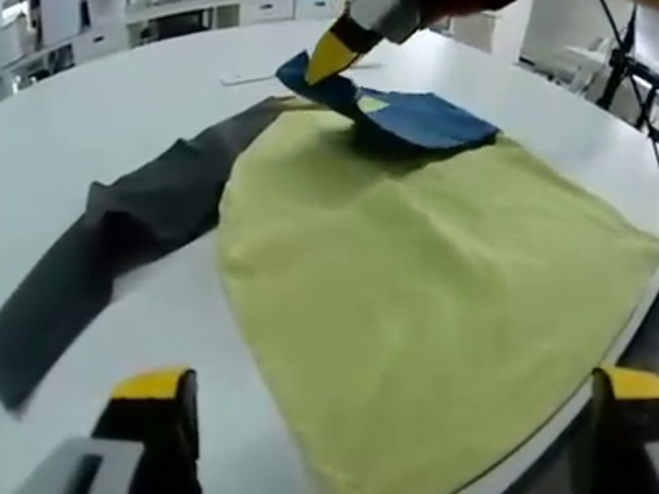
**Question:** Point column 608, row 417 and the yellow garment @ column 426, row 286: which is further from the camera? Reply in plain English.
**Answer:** Out of point column 608, row 417 and the yellow garment @ column 426, row 286, the one further from the camera is the yellow garment @ column 426, row 286.

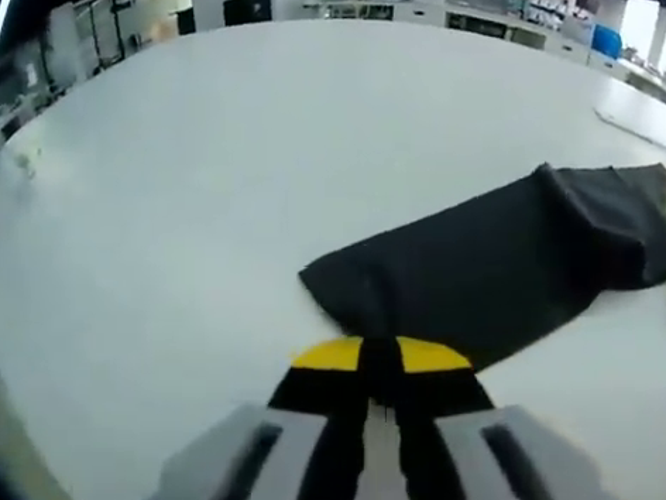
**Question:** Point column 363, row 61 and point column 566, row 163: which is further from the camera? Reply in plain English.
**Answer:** Out of point column 363, row 61 and point column 566, row 163, the one further from the camera is point column 363, row 61.

